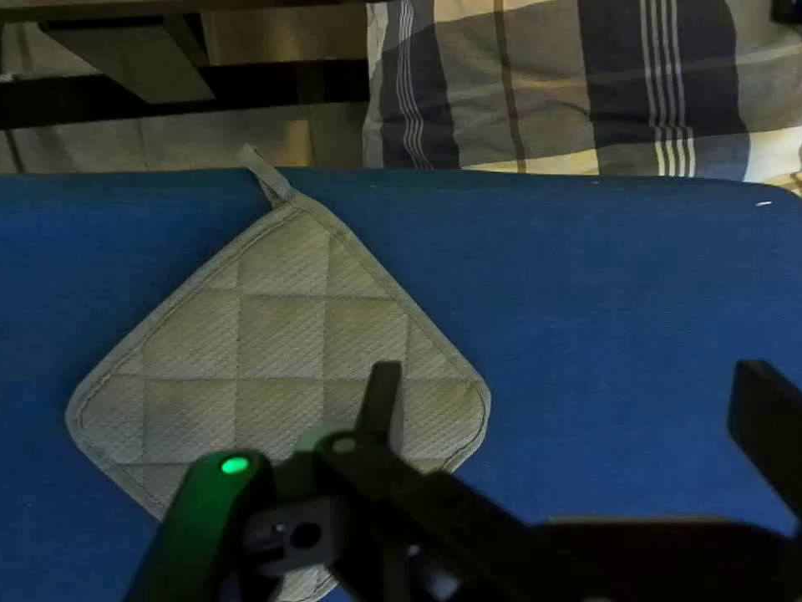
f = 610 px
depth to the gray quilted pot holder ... 38.8 cm.
